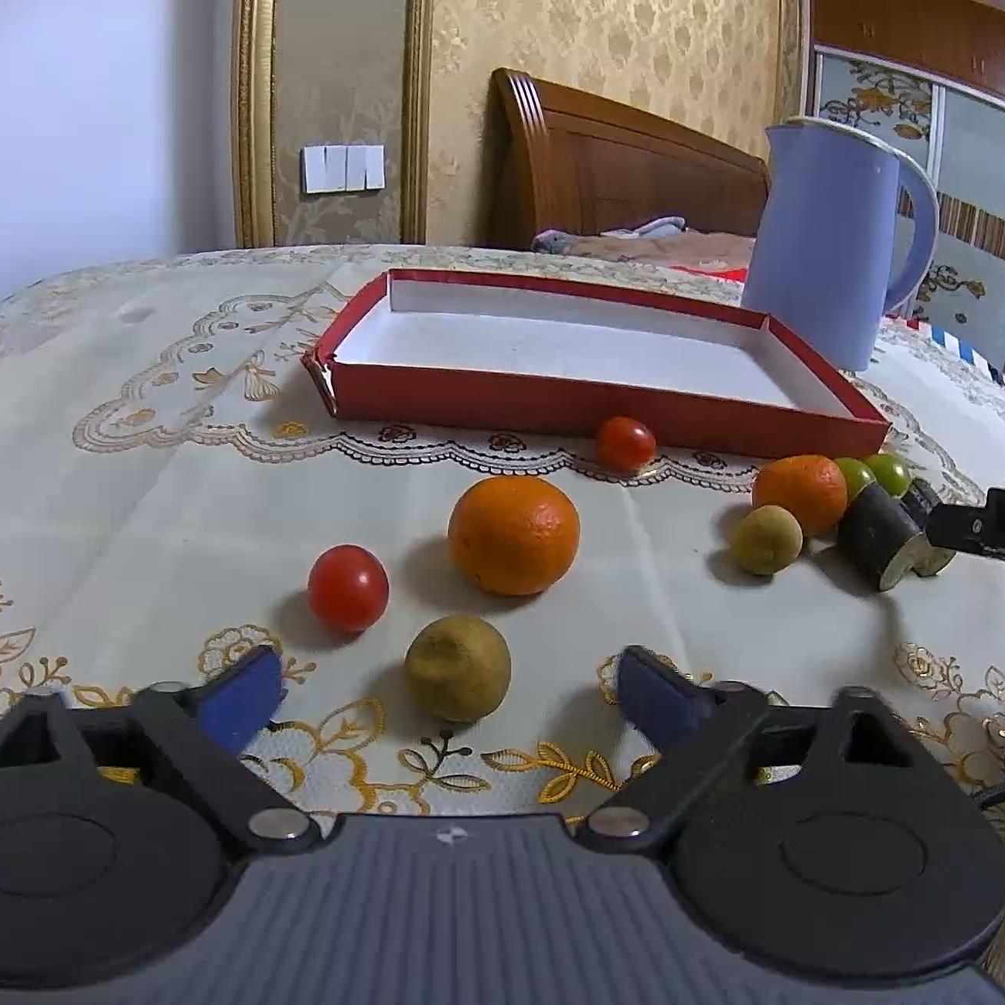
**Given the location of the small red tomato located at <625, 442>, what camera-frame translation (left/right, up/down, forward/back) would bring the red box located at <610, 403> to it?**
0.2 cm to the right / 2.1 cm down / 1.5 cm back.

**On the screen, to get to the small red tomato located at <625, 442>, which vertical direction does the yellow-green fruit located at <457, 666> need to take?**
Up.

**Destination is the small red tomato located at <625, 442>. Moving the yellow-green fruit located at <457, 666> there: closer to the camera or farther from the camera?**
Farther.

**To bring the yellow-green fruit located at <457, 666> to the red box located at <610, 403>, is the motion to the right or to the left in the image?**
Right.

